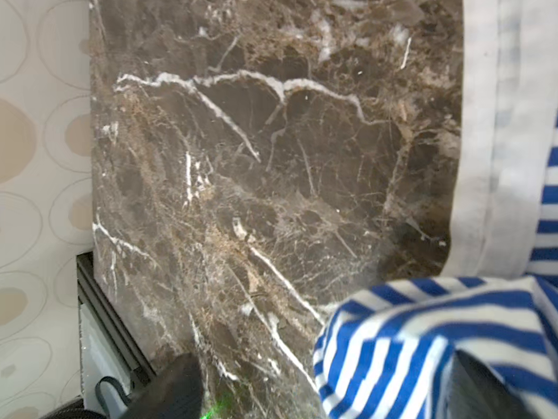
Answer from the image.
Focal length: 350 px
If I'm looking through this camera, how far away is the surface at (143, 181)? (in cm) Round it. 37
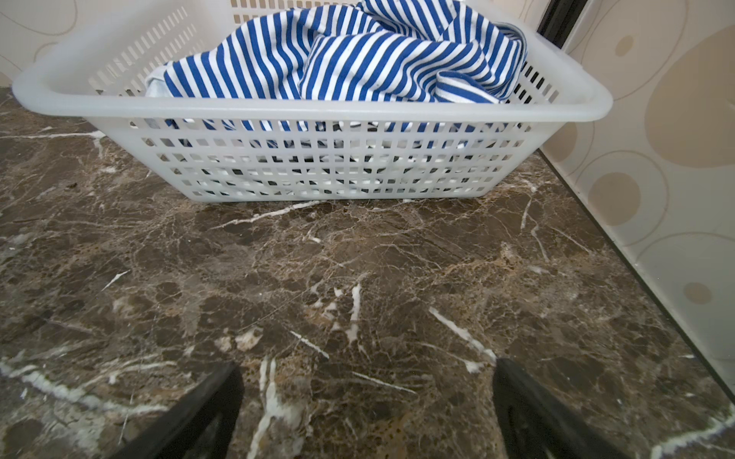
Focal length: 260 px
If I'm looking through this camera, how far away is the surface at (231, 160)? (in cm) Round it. 18
